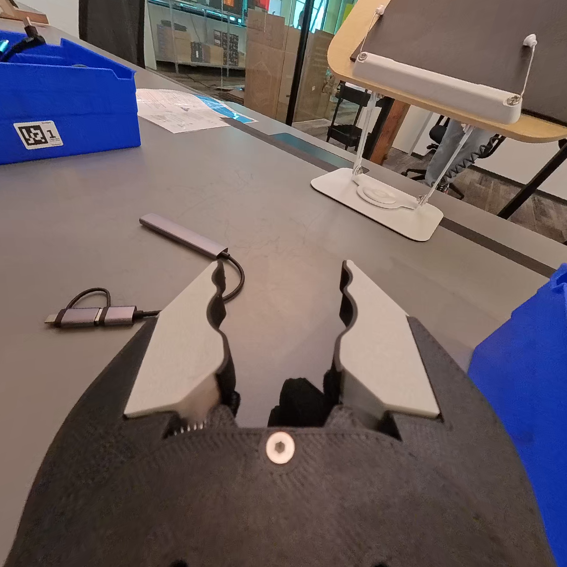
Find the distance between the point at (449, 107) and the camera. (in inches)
11.6 inches
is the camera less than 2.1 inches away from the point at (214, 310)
nope
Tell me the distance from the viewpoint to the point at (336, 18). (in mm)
3839 millimeters
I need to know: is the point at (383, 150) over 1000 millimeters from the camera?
yep
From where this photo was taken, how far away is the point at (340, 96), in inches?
70.3 inches
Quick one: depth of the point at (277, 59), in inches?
106.6 inches
